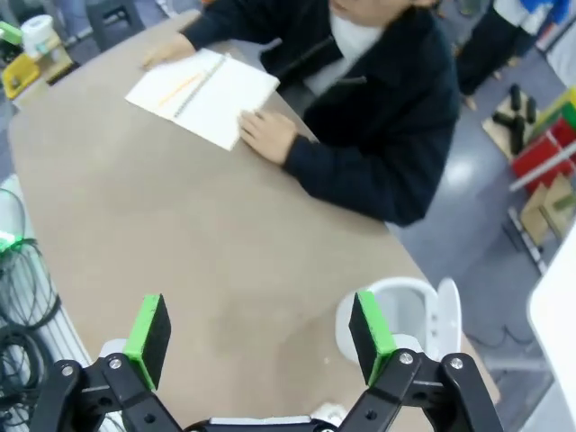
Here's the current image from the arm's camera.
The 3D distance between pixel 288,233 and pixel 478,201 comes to 156.2 centimeters.
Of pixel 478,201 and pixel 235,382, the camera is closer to pixel 235,382.
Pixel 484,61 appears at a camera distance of 139.9 centimeters.
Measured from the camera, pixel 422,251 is 155.6 centimeters away.
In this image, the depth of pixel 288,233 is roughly 57.6 centimeters.
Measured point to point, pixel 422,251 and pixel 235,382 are 131.2 centimeters apart.
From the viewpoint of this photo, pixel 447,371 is 8.4 centimeters away.
